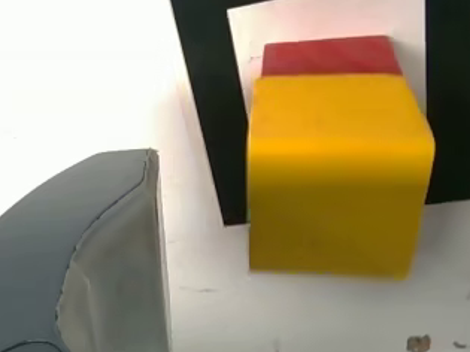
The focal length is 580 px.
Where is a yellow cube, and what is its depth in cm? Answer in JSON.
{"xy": [339, 142], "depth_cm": 12.8}
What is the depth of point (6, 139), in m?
0.240
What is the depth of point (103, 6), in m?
0.201
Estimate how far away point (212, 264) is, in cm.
25.9
